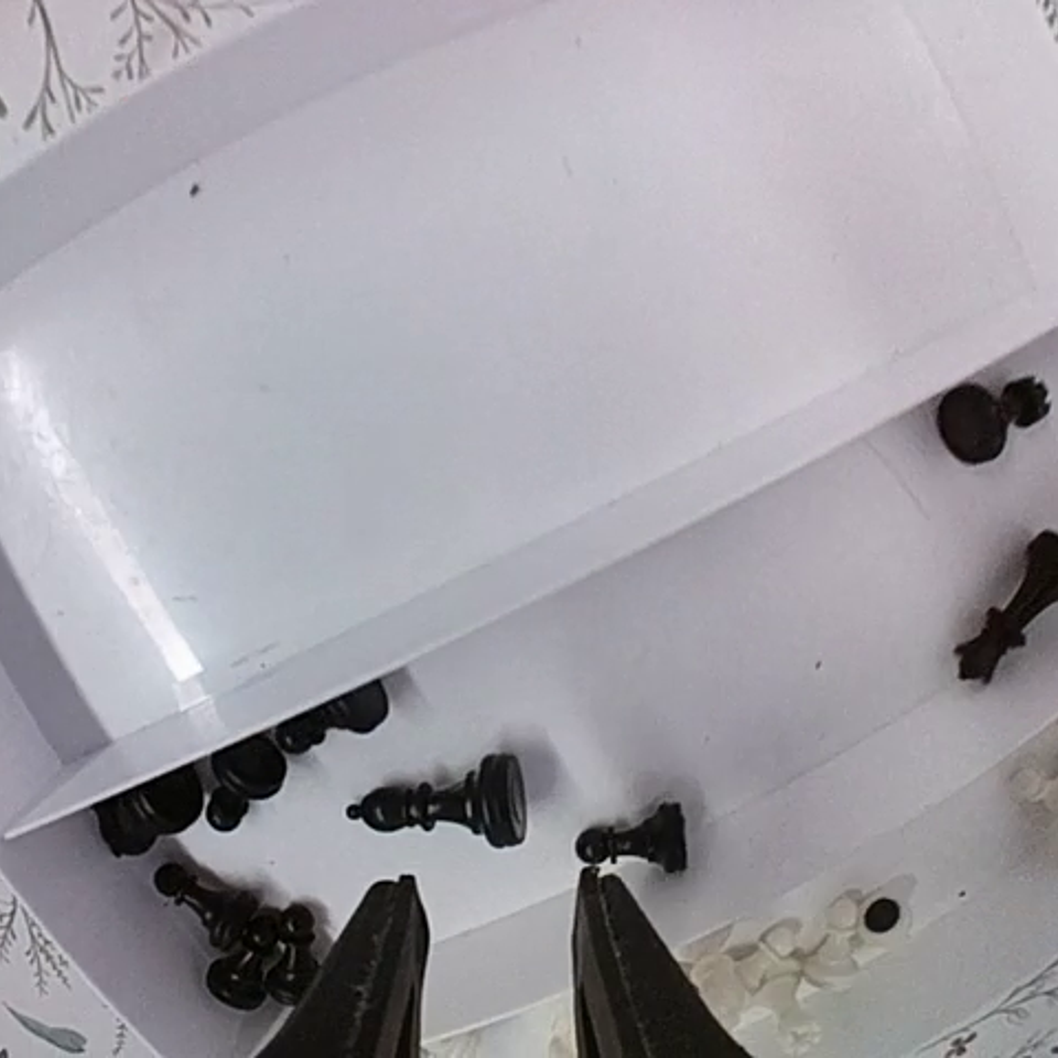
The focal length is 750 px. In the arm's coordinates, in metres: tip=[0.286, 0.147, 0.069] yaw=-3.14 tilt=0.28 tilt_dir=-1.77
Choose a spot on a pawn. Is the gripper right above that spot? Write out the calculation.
Pawn: pixel (660, 838)
Spot straight below the gripper: (475, 730)
Error right in the picture ~ 0.039 m
Error up in the picture ~ -0.024 m
Picture right, in the arm's axes = (cos(yaw), sin(yaw)) = (cos(-3.14), sin(-3.14)) = (-1.000, -0.002)
Picture up, in the arm's axes = (-sin(yaw), cos(yaw)) = (0.002, -1.000)
Move = error right * picture right + error up * picture up = 0.039 * (-1.000, -0.002) + (-0.024) * (0.002, -1.000) = (-0.039, 0.024) m
Goal = tip + move = (0.286, 0.147) + (-0.039, 0.024) = (0.247, 0.171) m
Distance to move = sqrt((-0.039)**2 + 0.024**2) = 0.046 m
Lined up (within 0.02 m)? 0.046 >= 0.02, so no
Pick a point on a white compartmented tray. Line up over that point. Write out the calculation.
White compartmented tray: pixel (693, 318)
Spot straight below the gripper: (475, 730)
Error right in the picture ~ 0.045 m
Error up in the picture ~ 0.083 m
Picture right, in the arm's axes = (cos(yaw), sin(yaw)) = (cos(-3.14), sin(-3.14)) = (-1.000, -0.002)
Picture up, in the arm's axes = (-sin(yaw), cos(yaw)) = (0.002, -1.000)
Move = error right * picture right + error up * picture up = 0.045 * (-1.000, -0.002) + 0.083 * (0.002, -1.000) = (-0.045, -0.083) m
Goal = tip + move = (0.286, 0.147) + (-0.045, -0.083) = (0.241, 0.064) m
Distance to move = sqrt((-0.045)**2 + (-0.083)**2) = 0.094 m
Lined up before the move (within 0.02 m)? 0.094 >= 0.02, so no
